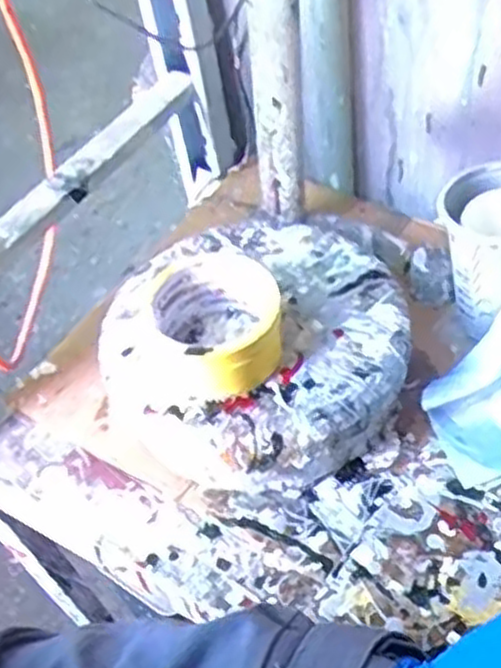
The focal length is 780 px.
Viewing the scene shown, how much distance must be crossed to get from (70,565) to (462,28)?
60.8 centimetres

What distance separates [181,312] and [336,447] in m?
0.15

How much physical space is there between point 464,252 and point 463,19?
0.16 meters

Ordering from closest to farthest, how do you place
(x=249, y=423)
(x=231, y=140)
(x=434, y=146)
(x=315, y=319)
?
(x=249, y=423), (x=315, y=319), (x=434, y=146), (x=231, y=140)

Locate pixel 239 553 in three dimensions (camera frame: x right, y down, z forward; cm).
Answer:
(-0.8, 15.7, 54.4)

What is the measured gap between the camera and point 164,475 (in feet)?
1.93

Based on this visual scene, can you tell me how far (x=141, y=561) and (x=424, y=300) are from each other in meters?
0.32

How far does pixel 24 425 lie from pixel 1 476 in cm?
4.5

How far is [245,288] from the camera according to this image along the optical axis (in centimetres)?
57.9

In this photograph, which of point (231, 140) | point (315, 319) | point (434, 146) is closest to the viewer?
point (315, 319)

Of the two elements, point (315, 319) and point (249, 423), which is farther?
point (315, 319)

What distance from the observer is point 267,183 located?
26.98 inches

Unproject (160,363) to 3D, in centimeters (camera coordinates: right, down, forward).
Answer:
(-6.3, 2.3, 56.6)

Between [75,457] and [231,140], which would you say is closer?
[75,457]

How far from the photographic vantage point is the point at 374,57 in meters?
0.66

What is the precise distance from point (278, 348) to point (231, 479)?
0.10 m

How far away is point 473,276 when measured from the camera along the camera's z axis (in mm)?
593

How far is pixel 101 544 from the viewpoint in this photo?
0.57 meters

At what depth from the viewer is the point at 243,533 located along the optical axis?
0.55 m

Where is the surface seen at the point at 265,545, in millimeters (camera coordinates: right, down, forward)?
(10, 149, 538)

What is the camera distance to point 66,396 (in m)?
0.66

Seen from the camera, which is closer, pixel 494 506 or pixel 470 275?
pixel 494 506

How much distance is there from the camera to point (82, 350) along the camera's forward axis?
0.68 metres
